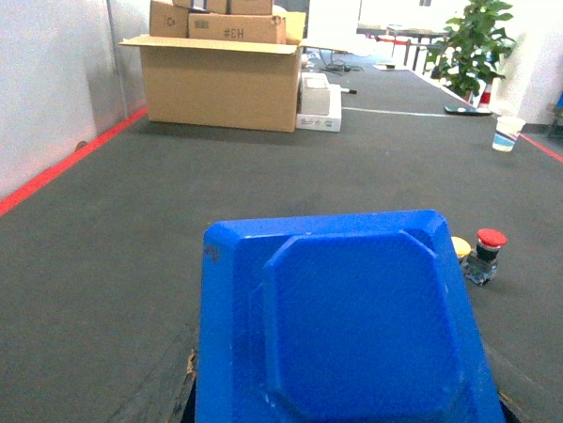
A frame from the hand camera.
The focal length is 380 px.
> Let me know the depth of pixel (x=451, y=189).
34.4 in.
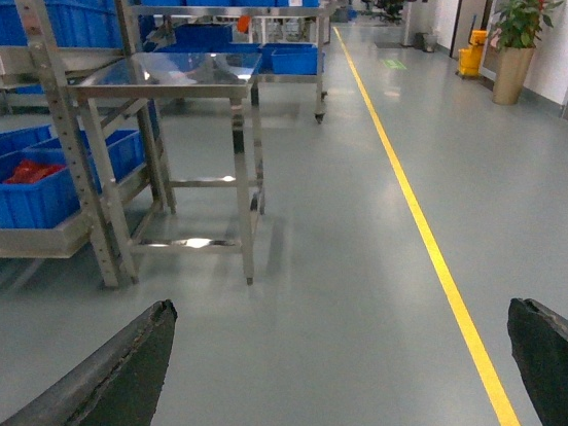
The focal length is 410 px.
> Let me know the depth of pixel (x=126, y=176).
76.6 in.
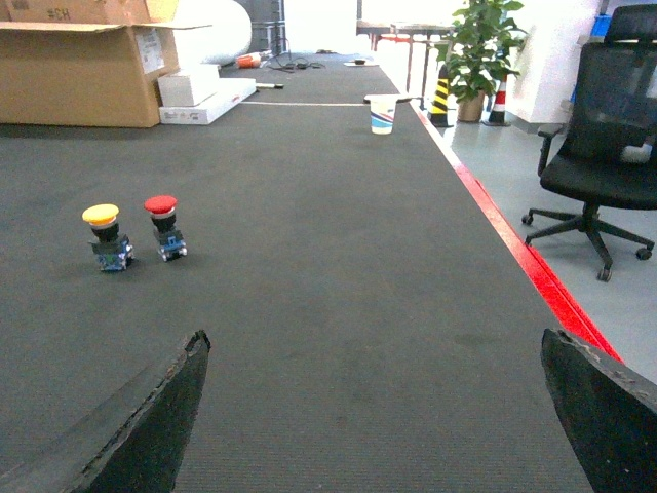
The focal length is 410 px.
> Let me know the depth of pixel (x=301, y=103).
56.1 in.
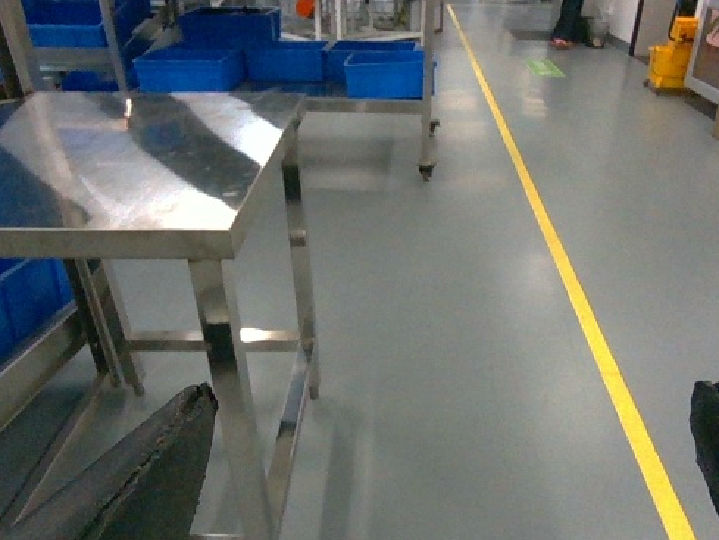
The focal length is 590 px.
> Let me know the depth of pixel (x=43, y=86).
47.7 in.
